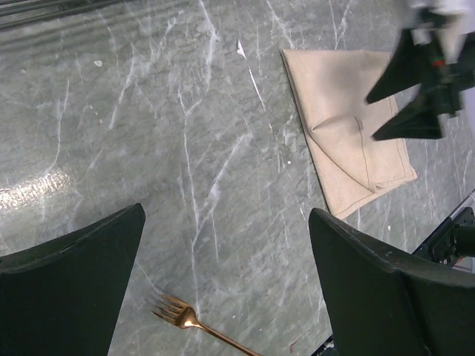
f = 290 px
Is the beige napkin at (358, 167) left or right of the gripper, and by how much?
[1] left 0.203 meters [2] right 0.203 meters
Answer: [2]
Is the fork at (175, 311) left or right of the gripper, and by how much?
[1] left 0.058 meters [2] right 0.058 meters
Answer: [1]
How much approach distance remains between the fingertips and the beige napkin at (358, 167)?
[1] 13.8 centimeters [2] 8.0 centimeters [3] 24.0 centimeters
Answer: [3]
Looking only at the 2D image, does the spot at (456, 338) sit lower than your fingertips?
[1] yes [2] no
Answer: [1]
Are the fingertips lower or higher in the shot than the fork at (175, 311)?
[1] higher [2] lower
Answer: [1]
